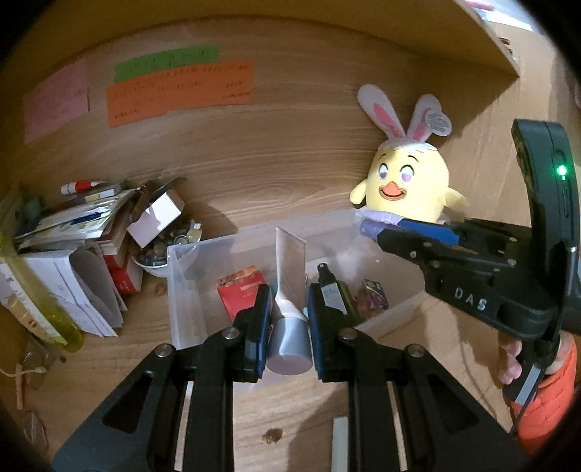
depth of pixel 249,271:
26.2 cm
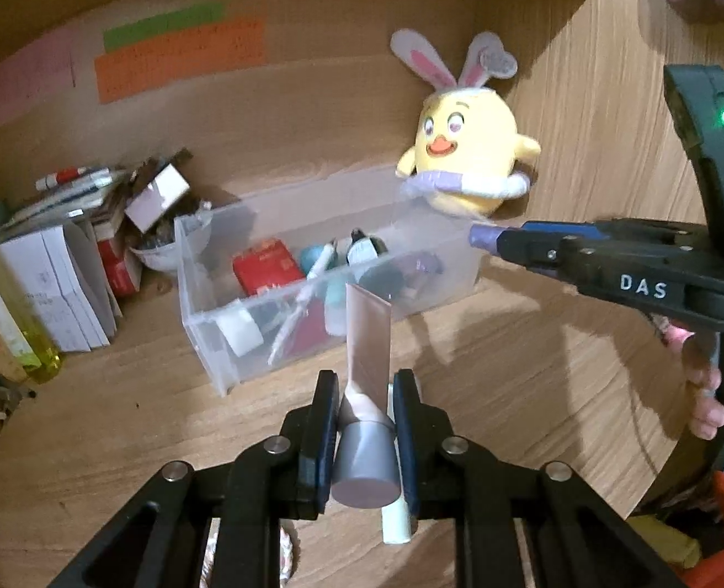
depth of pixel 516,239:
17.4 cm
